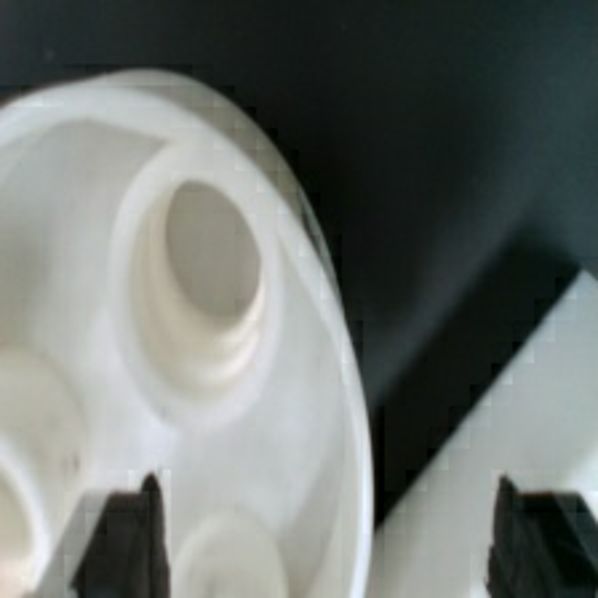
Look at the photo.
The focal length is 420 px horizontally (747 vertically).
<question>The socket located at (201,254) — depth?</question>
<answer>0.100 metres</answer>
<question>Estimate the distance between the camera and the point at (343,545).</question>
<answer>0.101 metres</answer>
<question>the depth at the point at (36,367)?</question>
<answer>0.101 metres</answer>
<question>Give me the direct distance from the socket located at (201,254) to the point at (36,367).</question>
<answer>0.043 metres</answer>
